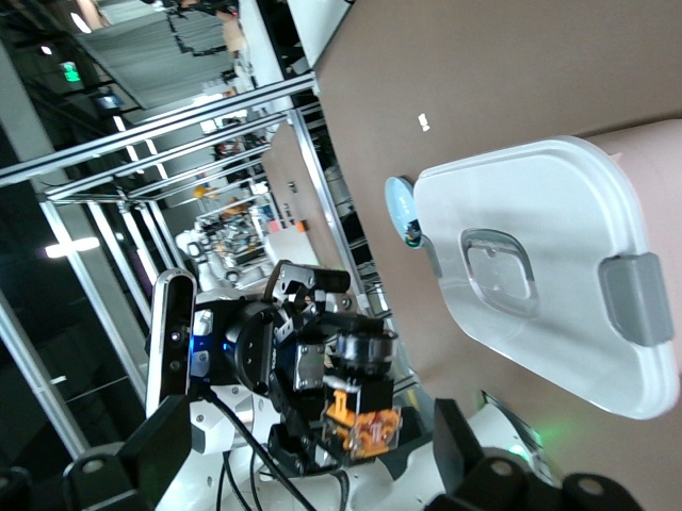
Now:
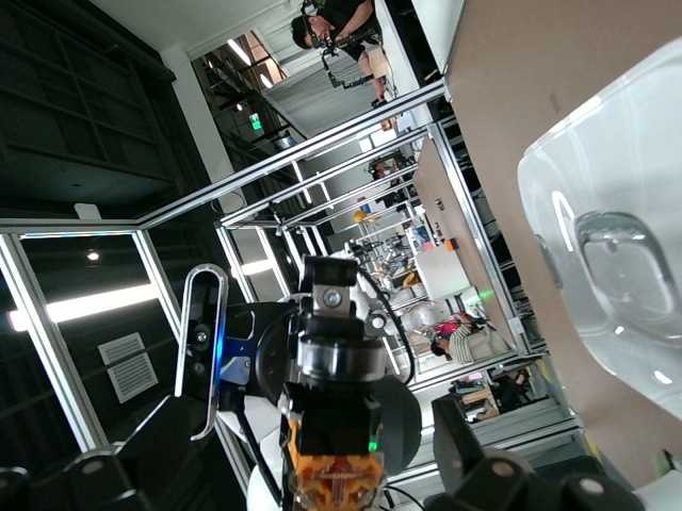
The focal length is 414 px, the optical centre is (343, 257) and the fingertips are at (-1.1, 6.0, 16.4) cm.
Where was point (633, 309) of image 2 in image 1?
[499, 295]
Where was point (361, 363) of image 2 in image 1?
[384, 349]
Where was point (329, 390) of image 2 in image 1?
[369, 369]
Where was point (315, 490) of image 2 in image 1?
[363, 437]
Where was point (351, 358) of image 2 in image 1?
[376, 346]
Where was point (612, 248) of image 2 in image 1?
[491, 254]
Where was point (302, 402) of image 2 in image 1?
[356, 379]
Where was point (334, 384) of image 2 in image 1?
[371, 365]
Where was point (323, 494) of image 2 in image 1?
[367, 439]
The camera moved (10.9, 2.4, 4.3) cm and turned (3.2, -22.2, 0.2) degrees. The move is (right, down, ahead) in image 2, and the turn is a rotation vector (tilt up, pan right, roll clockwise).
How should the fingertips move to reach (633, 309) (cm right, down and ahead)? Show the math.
In image 1: (499, 295)
Lens distortion: small
Corrected for the turn = (499, 295) rotated by (-3.2, 22.2, -0.2) degrees = (730, 332)
Parallax in x = 730 - 633 = 97 px
Pixels from centre = 730 - 343 = 387 px
Depth = (focal length × move right - pixels from centre × move ahead) / parallax = (414 × 10.9 - 387 × 4.3) / 97 = (4512.6 - 1664.1) / 97 = 2848.5 / 97 = 29.4 cm
Right of the camera ≈ 20.9 cm
Down from the camera ≈ 3.8 cm
From the fingertips = (right, down, depth) - fingertips = (20.9, 3.8, 29.4) - (-1.1, 6.0, 16.4) = (22.0, -2.2, 13.0) cm
Between the fingers? no
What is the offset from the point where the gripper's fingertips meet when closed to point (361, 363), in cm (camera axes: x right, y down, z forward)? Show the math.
In image 1: (384, 349)
Lens distortion: small
Corrected for the turn = (384, 349) rotated by (-3.2, 22.2, -0.2) degrees = (564, 387)
Parallax in x = 564 - 361 = 203 px
Pixels from centre = 564 - 343 = 221 px
Depth = (focal length × move right - pixels from centre × move ahead) / parallax = (414 × 10.9 - 221 × 4.3) / 203 = (4512.6 - 950.3) / 203 = 3562.3 / 203 = 17.5 cm
Right of the camera = (x - centre x) × depth / focal length = (361 - 343) × 17.5 / 414 = 0.8 cm
Down from the camera = (y - centre y) × depth / focal length = (363 - 257) × 17.5 / 414 = 4.5 cm
From the fingertips = (right, down, depth) - fingertips = (0.8, 4.5, 17.5) - (-1.1, 6.0, 16.4) = (1.9, -1.5, 1.1) cm
Between the fingers? maybe
